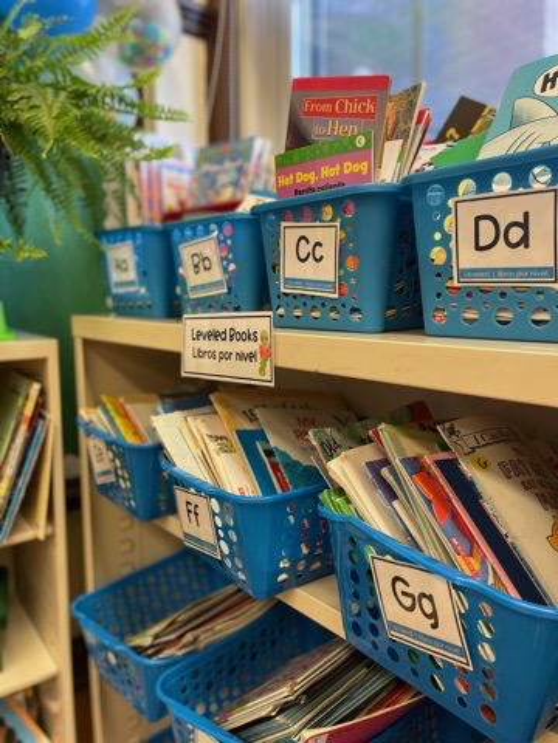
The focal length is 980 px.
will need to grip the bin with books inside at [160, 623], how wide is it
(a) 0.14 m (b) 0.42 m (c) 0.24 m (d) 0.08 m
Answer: c
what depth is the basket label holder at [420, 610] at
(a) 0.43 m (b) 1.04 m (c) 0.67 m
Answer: b
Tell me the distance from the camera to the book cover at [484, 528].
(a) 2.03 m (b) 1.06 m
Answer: b
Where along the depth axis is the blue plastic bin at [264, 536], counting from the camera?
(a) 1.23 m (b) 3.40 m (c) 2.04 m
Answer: a
